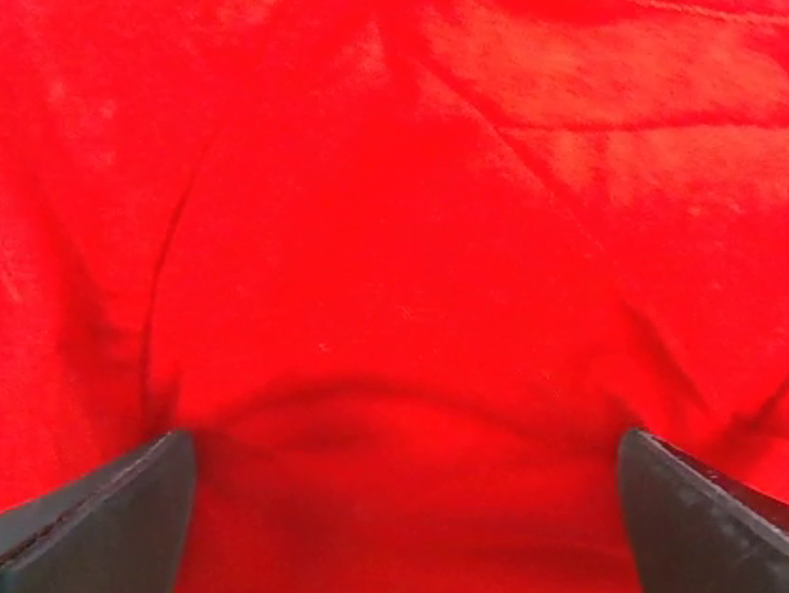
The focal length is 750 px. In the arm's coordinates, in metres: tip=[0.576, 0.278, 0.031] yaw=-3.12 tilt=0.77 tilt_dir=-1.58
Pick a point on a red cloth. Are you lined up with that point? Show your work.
Red cloth: at (401, 193)
Going straight down, the gripper lands at: (402, 444)
Gap right in the picture ≈ 0.000 m
Gap up in the picture ≈ 0.049 m
Picture right, in the arm's axes = (cos(yaw), sin(yaw)) = (cos(-3.12), sin(-3.12)) = (-1.000, -0.022)
Picture up, in the arm's axes = (-sin(yaw), cos(yaw)) = (0.022, -1.000)
Move = gap right * picture right + gap up * picture up = 0.000 * (-1.000, -0.022) + 0.049 * (0.022, -1.000) = (0.001, -0.049) m
Goal = tip + move = (0.576, 0.278) + (0.001, -0.049) = (0.577, 0.229) m
Length of the move = sqrt(0.001^2 + (-0.049)^2) = 0.049 m
Lined up (within 0.02 m)? 0.049 >= 0.02, so no
